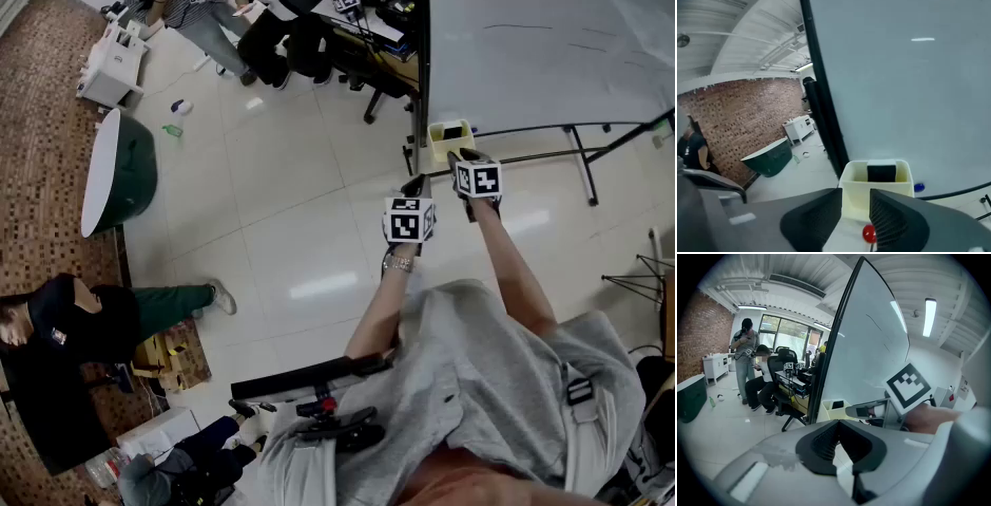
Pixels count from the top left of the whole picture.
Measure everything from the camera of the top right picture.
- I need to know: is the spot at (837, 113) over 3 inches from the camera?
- yes
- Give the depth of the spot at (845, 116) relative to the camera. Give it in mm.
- Depth: 194 millimeters.
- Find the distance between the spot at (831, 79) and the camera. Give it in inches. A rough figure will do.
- Maybe 7 inches.
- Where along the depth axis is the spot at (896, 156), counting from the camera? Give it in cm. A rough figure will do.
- About 18 centimeters.
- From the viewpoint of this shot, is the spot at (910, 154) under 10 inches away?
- yes
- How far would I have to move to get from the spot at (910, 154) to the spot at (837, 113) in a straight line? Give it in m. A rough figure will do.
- Estimated: 0.17 meters.
